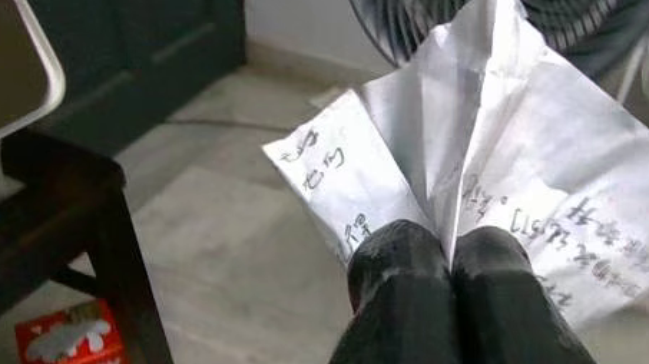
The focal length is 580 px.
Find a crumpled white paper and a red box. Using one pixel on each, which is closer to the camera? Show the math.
Crumpled white paper: at (494, 150), depth ≈ 11.8 cm
Red box: at (72, 355), depth ≈ 79.1 cm
Comparison: 11.8 < 79.1
Closer to the camera: crumpled white paper
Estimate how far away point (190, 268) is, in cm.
106.1
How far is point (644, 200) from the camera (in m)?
0.118
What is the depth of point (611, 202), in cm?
11.8
